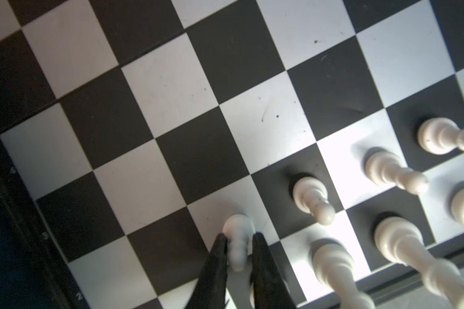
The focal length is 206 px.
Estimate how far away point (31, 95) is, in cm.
10.3
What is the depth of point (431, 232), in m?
0.104
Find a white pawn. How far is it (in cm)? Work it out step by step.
Position in the image: (238, 227)
Endpoints: (234, 214), (245, 262)
Size in the image = sqrt((245 - 234)**2 + (262 - 214)**2) = 49 px
Actual size ~ 2.2 cm
Depth = focal length * actual size / size in the image = 206 * 2.2 / 49 = 9.2 cm
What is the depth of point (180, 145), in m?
0.102
